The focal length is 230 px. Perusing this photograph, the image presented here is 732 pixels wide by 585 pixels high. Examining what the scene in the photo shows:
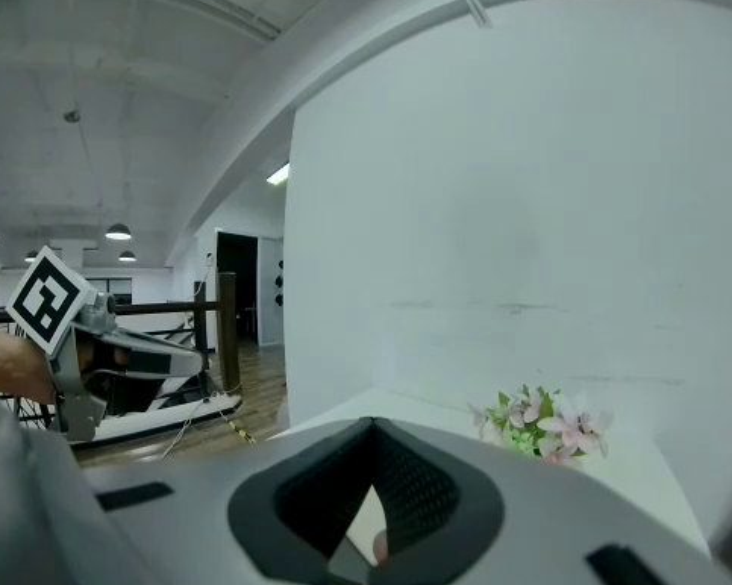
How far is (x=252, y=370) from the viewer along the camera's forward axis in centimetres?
316.4

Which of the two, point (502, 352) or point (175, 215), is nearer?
point (502, 352)

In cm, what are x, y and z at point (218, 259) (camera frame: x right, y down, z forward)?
(-300.8, -69.7, 428.4)

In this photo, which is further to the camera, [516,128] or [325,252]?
[325,252]

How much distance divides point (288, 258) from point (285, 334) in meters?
0.38

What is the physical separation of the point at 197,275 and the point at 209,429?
3.17 meters

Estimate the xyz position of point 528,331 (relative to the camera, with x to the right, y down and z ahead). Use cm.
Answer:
(37.0, 8.4, 45.1)

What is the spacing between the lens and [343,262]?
33.20 inches

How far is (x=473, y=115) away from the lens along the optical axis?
0.53 m

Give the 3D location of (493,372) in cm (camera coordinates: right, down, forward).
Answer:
(31.3, 19.4, 49.7)

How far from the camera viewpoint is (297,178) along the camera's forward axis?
1075 millimetres

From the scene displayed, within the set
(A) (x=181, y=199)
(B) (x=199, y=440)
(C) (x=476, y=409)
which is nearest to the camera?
(C) (x=476, y=409)

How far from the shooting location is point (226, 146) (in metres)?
1.81

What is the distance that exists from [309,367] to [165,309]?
58.23 inches

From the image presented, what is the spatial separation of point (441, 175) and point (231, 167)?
1.89 meters

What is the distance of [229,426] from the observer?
5.510 feet

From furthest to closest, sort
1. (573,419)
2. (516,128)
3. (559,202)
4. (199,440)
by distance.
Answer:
(199,440), (516,128), (559,202), (573,419)

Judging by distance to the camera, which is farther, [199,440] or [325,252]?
[199,440]

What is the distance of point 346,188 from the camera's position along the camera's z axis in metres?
0.84

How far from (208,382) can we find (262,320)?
2.66m

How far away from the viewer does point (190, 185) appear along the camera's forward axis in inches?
117.92

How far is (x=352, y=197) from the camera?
822 mm

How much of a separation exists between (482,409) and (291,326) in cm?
92.2
